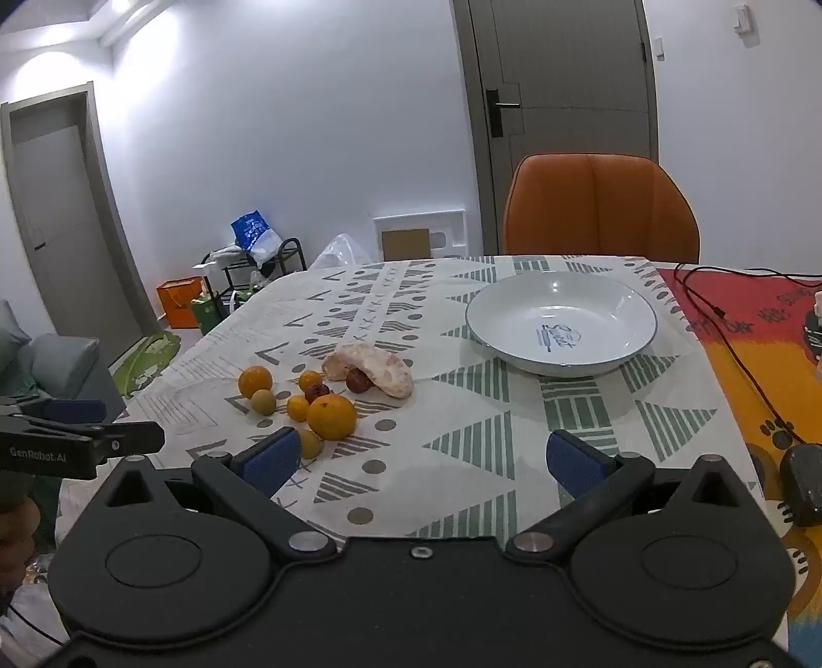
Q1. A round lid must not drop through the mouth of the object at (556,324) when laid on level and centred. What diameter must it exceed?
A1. approximately 0.191 m

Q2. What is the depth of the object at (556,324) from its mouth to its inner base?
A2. approximately 0.033 m

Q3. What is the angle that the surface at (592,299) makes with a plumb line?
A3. approximately 52 degrees

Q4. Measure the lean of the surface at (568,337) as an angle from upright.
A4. approximately 88 degrees

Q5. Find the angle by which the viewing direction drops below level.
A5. approximately 30 degrees

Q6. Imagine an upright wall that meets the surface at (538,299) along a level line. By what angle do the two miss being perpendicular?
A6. approximately 38 degrees

